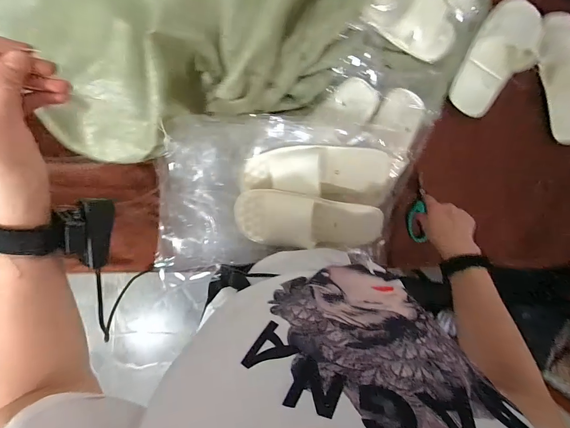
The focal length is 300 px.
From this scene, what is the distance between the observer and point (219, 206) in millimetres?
568

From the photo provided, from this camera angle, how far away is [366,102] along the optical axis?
23.29 inches

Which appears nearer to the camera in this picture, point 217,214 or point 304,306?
point 304,306

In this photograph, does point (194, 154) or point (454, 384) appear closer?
point (454, 384)

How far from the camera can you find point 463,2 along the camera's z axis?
62.5 centimetres

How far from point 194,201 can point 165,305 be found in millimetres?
956

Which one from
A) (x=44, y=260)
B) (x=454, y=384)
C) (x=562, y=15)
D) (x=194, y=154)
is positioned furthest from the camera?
(x=562, y=15)

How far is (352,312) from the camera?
295 mm

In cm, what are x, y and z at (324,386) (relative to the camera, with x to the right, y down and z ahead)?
(3.0, 13.1, 22.5)

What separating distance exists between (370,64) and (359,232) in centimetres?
33.9

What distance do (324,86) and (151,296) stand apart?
1.18 metres

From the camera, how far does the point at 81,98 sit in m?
0.47

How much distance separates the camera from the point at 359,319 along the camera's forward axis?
0.942ft

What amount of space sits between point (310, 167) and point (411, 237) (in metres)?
0.28

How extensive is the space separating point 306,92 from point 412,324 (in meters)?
0.45

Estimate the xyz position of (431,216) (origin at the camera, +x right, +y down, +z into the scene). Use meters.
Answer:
(0.266, 0.004, 0.539)

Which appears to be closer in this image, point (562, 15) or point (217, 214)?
point (217, 214)

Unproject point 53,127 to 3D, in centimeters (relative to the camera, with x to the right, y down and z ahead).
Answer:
(-36.8, -13.8, 47.0)

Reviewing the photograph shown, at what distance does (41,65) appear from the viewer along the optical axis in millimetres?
251

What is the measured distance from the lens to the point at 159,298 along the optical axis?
52.55 inches

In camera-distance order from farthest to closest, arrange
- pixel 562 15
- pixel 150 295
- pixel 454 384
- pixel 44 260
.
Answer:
pixel 150 295, pixel 562 15, pixel 44 260, pixel 454 384

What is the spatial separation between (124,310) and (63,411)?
3.916 feet

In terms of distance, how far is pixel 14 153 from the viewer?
24.0cm
